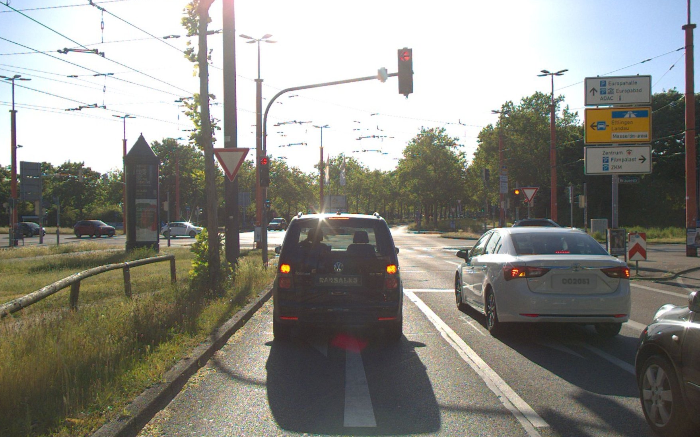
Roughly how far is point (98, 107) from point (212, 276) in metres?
11.7

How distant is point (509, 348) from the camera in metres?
8.02

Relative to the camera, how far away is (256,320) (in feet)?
33.2

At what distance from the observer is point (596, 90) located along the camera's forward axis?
22487 millimetres

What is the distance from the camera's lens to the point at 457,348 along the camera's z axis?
25.7ft

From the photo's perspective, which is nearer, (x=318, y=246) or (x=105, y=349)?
(x=105, y=349)

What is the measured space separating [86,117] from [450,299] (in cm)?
1703

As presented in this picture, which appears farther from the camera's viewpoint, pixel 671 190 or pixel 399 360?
pixel 671 190

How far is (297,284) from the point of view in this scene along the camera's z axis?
7.93 m

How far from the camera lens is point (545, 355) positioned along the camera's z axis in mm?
7730

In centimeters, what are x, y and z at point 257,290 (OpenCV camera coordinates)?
(-184, 137, 1283)

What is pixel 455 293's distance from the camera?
14.1 meters

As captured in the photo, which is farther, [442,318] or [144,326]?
[442,318]

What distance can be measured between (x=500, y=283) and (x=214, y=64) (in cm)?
689

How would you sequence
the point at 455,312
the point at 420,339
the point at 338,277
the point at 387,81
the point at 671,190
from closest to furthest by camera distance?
the point at 338,277 < the point at 420,339 < the point at 455,312 < the point at 387,81 < the point at 671,190

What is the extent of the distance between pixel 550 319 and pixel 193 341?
4404 mm

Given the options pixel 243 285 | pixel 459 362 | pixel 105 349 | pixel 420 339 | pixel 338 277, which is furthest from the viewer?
pixel 243 285

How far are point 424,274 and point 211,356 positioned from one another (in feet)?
42.5

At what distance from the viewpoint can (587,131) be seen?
2255cm

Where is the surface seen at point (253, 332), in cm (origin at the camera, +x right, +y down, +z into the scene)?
(-135, 153, 899)

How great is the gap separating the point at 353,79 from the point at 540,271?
34.6ft

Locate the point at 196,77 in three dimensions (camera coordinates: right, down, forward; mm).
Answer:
(-2978, -2602, 12408)

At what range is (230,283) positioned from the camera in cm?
1208
